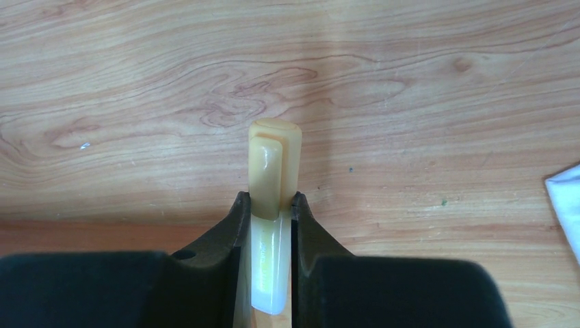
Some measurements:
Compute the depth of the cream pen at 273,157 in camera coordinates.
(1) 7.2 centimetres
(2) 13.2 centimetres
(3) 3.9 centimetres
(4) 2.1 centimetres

2

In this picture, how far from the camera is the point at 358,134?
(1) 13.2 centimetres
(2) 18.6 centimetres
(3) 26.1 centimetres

2

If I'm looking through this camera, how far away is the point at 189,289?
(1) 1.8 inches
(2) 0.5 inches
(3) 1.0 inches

1

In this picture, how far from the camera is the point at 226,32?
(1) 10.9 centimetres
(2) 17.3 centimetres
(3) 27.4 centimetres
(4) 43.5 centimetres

2

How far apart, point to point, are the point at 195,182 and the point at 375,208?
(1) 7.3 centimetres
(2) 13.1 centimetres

2

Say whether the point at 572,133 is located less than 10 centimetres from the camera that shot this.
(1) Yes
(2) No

2

